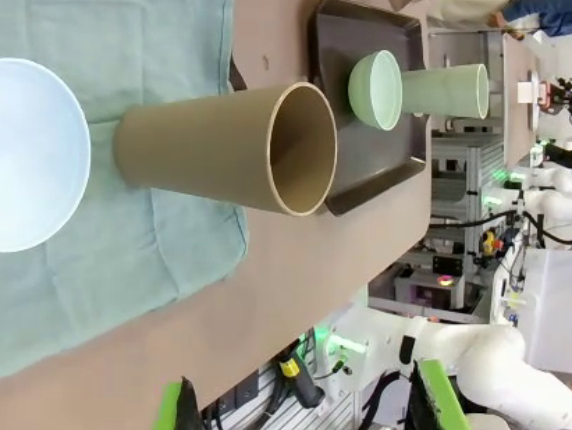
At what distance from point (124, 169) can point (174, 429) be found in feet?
1.073

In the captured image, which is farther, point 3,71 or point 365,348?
point 365,348

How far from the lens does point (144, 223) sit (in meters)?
0.446

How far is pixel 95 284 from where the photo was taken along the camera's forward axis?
1.311 ft

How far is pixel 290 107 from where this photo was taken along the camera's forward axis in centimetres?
35.7

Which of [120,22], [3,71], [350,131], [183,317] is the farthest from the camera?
[350,131]

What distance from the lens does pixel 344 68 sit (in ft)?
2.368

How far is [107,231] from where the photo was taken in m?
0.412

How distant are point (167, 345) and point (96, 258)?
0.170 metres

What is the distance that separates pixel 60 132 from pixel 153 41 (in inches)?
5.74

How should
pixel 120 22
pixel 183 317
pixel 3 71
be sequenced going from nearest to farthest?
pixel 3 71 < pixel 120 22 < pixel 183 317

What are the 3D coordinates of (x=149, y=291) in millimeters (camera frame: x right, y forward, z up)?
(-124, 447, -70)

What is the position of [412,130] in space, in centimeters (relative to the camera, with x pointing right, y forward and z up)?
(24.9, 96.2, 16.6)

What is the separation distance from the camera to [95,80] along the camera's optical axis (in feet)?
1.225

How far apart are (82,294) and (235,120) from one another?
19.6 cm

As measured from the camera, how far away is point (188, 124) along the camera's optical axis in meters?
0.346

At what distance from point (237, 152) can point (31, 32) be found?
6.96 inches

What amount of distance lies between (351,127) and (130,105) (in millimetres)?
412

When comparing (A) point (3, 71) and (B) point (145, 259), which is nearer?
(A) point (3, 71)

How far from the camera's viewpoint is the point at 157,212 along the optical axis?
1.503 ft

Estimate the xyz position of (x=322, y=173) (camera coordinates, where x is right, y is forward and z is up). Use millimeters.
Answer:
(26, 365, 30)

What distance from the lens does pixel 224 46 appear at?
1.579 ft

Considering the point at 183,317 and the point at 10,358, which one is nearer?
the point at 10,358
